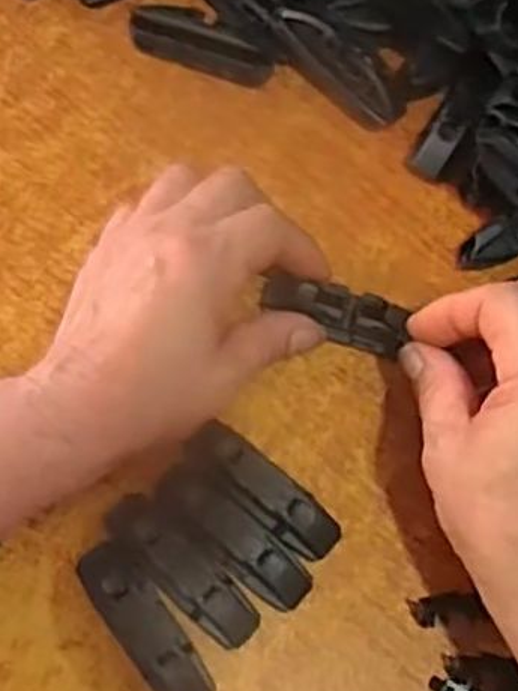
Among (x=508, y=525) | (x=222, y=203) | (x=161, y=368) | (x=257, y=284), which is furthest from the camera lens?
(x=257, y=284)

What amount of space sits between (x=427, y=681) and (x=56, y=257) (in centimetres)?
24.1

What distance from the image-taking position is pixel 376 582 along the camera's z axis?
0.374 m

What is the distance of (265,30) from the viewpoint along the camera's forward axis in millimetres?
451

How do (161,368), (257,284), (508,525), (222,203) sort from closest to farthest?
1. (508,525)
2. (161,368)
3. (222,203)
4. (257,284)

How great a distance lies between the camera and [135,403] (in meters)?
0.335

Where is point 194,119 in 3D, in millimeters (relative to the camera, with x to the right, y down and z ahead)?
(-31, -109, 446)

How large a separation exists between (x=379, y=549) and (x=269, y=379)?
0.281 feet

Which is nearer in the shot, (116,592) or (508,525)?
(508,525)

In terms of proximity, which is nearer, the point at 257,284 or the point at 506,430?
the point at 506,430

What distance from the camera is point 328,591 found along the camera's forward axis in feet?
1.220

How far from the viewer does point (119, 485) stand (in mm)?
381

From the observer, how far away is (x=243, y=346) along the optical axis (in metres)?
0.373

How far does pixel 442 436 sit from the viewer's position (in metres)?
0.335

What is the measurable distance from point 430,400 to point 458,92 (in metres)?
0.171

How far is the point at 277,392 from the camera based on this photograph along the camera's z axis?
40.0cm

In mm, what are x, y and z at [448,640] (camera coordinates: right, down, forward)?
(76, 119, 368)

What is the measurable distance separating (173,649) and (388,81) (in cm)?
27.4

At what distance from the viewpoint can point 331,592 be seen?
372 millimetres

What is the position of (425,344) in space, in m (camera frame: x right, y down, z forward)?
(0.066, 0.000, 0.369)

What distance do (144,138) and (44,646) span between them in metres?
0.237

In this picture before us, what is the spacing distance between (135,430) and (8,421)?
47 millimetres

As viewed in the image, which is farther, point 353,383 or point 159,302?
point 353,383
